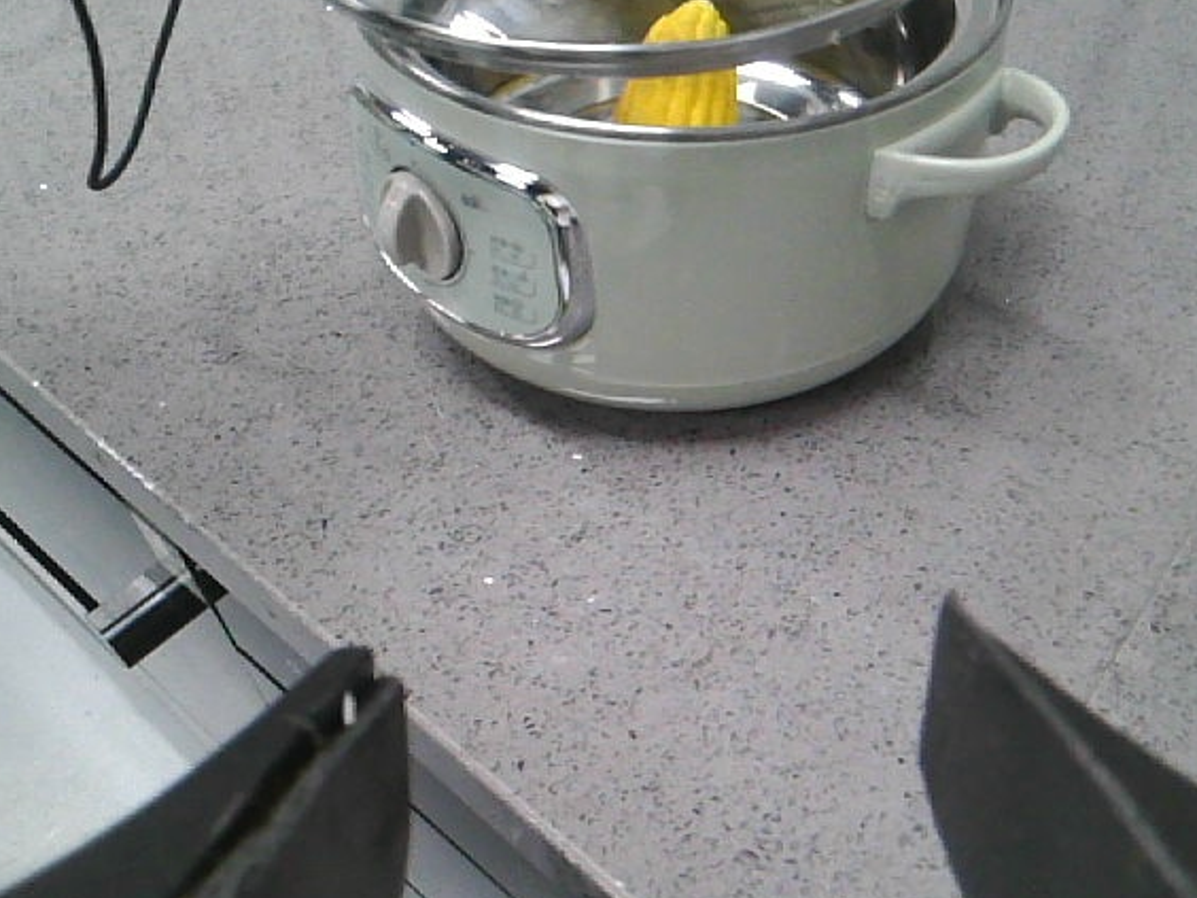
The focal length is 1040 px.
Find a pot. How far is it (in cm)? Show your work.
Pixel: (625, 266)
Edges: (374, 233), (1055, 151)
Size in the image = √((1055 − 374)² + (233 − 151)²) = 686 px
Physical size ≈ 22.1 cm
Depth = focal length × physical size / size in the image = 1040 × 22.1 / 686 = 33.5 cm
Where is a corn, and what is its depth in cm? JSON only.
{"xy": [695, 100], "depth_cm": 40.0}
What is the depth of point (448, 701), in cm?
33.1
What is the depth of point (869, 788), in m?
0.31
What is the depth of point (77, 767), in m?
1.17
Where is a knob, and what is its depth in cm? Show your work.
Pixel: (417, 230)
Edges: (381, 195), (457, 272)
Size in the image = √((457 − 381)² + (272 − 195)²) = 108 px
Physical size ≈ 3.6 cm
Depth = focal length × physical size / size in the image = 1040 × 3.6 / 108 = 34.7 cm
